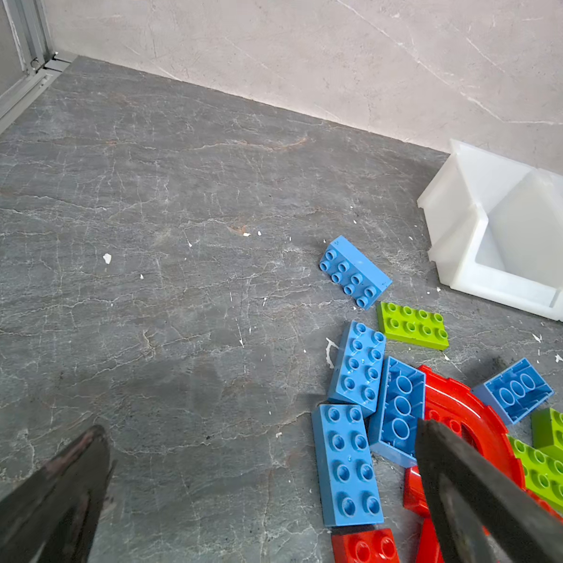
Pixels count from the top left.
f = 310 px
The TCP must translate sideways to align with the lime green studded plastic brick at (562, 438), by 239 mm right.
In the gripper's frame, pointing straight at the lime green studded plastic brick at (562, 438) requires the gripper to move down.
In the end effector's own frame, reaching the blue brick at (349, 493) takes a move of 53 mm right, 114 mm down and 53 mm forward.
